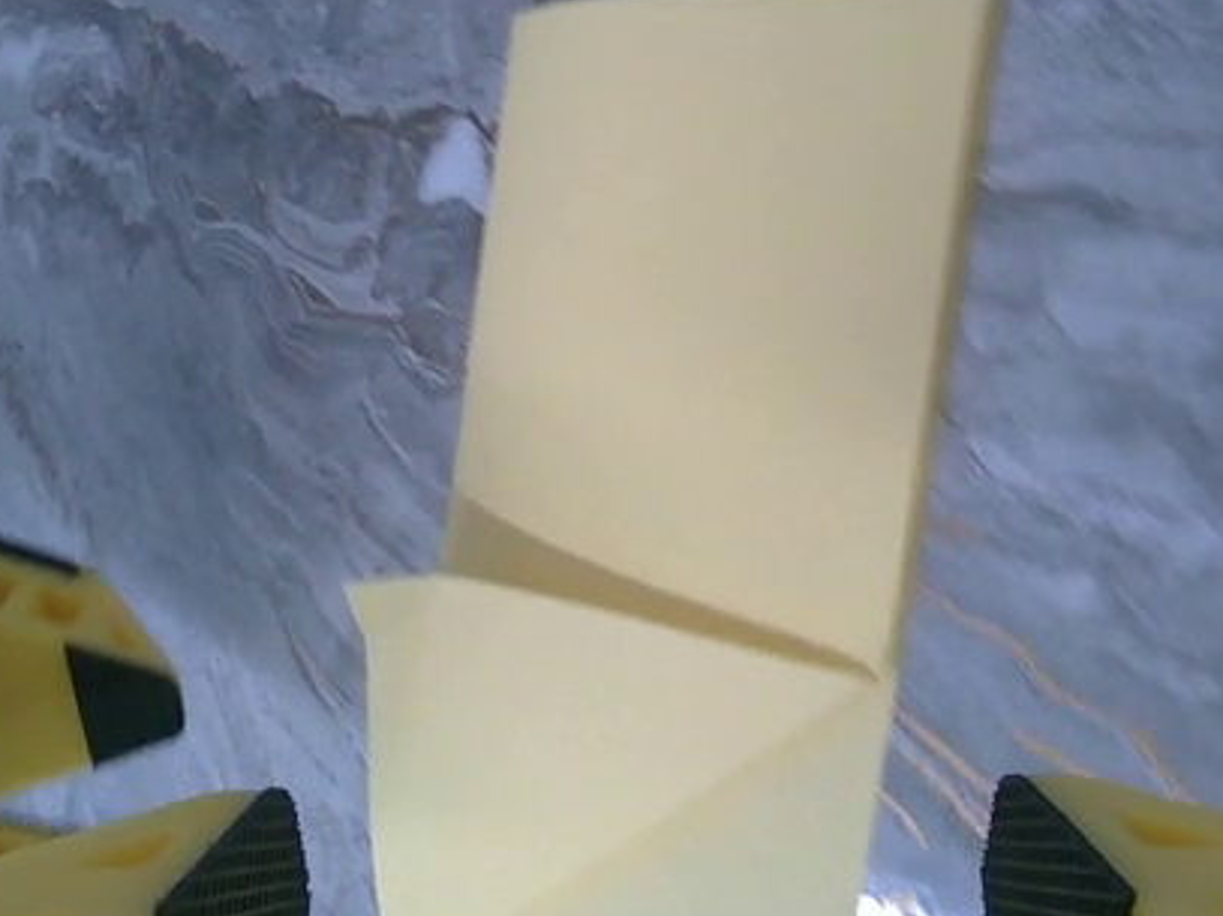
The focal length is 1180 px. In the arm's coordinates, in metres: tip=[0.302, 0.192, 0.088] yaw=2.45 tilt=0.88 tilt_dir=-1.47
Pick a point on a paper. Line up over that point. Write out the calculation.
Paper: at (632, 695)
Where the gripper would land: (1031, 722)
Offset right in the picture ≈ -0.068 m
Offset up in the picture ≈ -0.001 m
Picture right, in the arm's axes = (cos(yaw), sin(yaw)) = (cos(2.45), sin(2.45)) = (-0.770, 0.638)
Picture up, in the arm's axes = (-sin(yaw), cos(yaw)) = (-0.638, -0.770)
Move = offset right × picture right + offset up × picture up = -0.068 × (-0.770, 0.638) + (-0.001) × (-0.638, -0.770) = (0.053, -0.043) m
New position = tip + move = (0.302, 0.192) + (0.053, -0.043) = (0.355, 0.149) m
Distance to move = √(0.053² + (-0.043)²) = 0.068 m
Lined up before moving (within 0.02 m)? 0.068 ≥ 0.02, so no
